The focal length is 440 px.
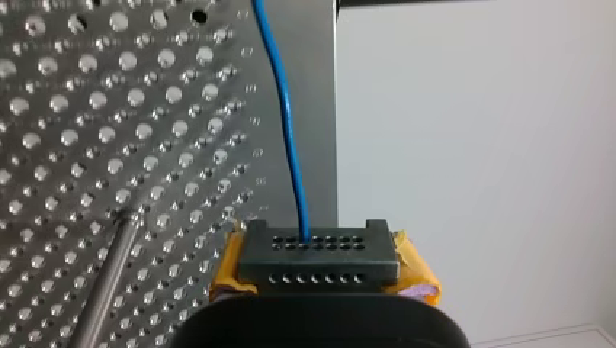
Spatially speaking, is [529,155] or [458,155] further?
[529,155]

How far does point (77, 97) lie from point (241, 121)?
0.289ft

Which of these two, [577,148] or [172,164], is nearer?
[172,164]

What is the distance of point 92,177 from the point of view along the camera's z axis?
25.8 centimetres

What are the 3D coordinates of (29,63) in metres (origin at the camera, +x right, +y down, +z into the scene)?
(-0.144, -0.064, 0.226)

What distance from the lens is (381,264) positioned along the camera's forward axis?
10.8 cm

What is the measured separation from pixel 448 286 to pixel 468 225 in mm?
201

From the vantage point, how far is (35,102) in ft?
0.770

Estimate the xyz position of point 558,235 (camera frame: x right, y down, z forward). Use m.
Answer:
(0.698, 0.139, 1.233)

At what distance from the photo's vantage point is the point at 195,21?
230mm

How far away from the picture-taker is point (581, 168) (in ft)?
3.759

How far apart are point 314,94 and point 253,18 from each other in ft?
0.178

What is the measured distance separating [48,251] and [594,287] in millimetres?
1528

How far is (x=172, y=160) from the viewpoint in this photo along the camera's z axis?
0.261 metres

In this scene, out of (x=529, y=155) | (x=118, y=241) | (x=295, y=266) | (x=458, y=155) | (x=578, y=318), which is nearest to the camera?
(x=295, y=266)

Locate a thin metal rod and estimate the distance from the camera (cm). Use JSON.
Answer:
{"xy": [109, 283], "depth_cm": 21.8}

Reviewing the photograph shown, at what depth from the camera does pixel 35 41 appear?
22.2 centimetres

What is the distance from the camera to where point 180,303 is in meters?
0.309
